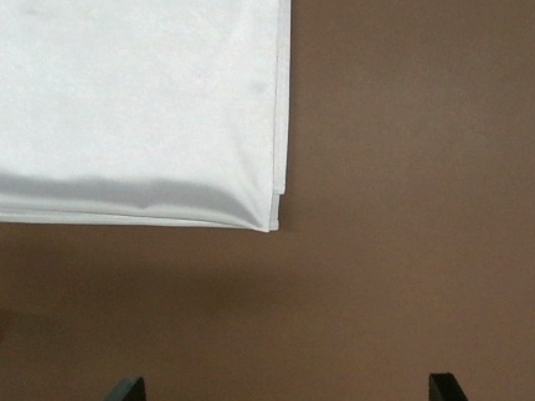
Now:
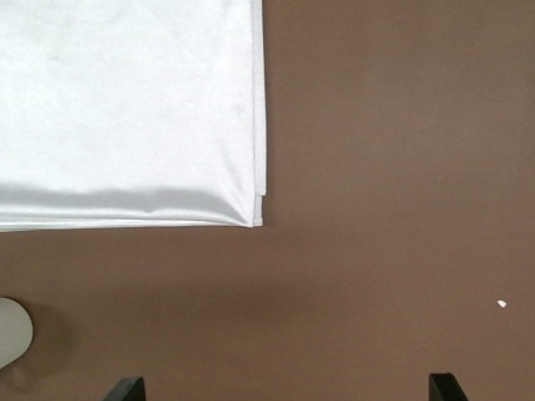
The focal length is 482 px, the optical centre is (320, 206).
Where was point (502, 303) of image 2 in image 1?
out of view
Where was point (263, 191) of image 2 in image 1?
[282, 189]
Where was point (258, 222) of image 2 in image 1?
[274, 226]
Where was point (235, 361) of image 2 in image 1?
[237, 387]
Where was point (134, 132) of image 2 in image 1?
[127, 109]
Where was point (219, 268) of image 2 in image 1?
[223, 278]
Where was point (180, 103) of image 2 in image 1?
[186, 77]
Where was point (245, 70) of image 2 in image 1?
[267, 41]
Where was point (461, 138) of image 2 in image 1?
[518, 138]
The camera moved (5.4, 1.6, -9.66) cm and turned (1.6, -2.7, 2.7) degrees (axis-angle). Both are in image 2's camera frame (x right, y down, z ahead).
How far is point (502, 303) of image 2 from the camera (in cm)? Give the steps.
Same point in image 1: out of view, so can't triangulate
Estimated depth ~ 59.8 cm
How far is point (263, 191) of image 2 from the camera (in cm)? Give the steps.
Same point in image 1: (282, 189)
Lens distortion: small
Corrected for the turn = (282, 189) rotated by (-1.6, 2.7, -2.7) degrees = (304, 204)
Parallax in x = 304 - 263 = 41 px
Pixels from centre = 304 - 320 = -16 px
Depth = (focal length * move right - pixels from centre * move ahead) / parallax = (482 * 5.4 - (-16) * (-9.66)) / 41 = (2602.8 - 154.56) / 41 = 2448.24 / 41 = 59.7 cm
